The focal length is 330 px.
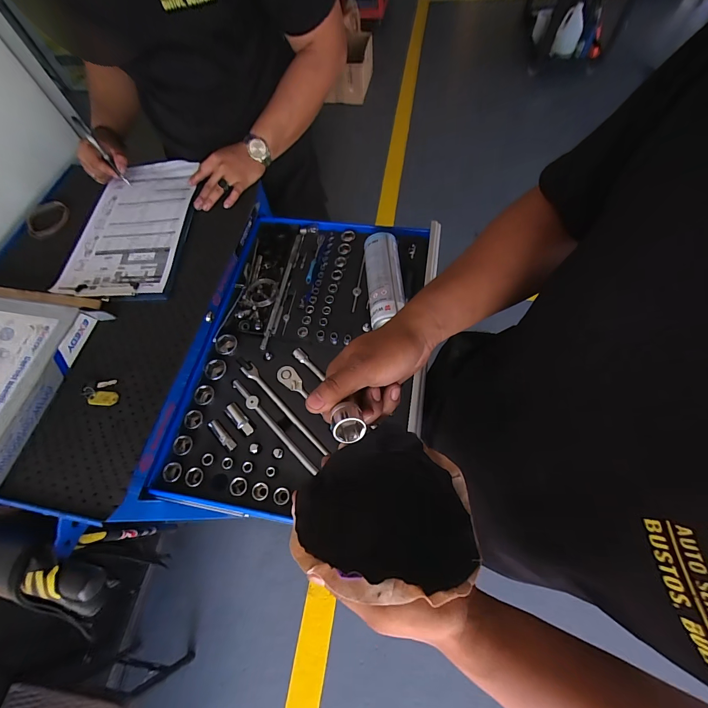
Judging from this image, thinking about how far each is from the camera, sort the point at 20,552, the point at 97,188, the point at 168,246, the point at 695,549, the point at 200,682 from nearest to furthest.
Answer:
1. the point at 695,549
2. the point at 20,552
3. the point at 168,246
4. the point at 97,188
5. the point at 200,682

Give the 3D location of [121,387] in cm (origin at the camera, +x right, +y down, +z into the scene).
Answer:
(-35.8, 5.1, 51.3)

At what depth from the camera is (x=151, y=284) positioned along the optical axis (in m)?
0.59

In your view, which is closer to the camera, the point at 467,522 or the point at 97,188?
the point at 467,522

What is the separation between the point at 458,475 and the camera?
1.100 feet

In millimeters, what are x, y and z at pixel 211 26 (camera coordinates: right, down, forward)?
(-226, -517, 525)

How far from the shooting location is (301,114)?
65.0 cm

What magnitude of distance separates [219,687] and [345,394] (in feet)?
4.58

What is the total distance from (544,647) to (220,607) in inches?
50.76

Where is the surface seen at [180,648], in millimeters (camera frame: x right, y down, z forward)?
(-571, 972, 1097)

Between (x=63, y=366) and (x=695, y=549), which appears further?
(x=63, y=366)

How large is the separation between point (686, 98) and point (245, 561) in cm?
151.7

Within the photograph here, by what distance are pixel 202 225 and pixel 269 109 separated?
251 millimetres

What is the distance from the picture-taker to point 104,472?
0.46 metres

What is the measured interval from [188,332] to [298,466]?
0.29 meters

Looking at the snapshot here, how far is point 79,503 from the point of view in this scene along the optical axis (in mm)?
441

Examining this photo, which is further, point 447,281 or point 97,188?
point 97,188

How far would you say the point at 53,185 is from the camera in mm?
689

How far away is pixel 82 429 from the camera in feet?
1.59

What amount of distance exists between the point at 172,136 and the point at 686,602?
0.95m

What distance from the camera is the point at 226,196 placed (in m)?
0.67

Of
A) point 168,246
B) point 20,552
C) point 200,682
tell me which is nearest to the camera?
point 20,552

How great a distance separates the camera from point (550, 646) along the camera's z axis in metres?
0.27
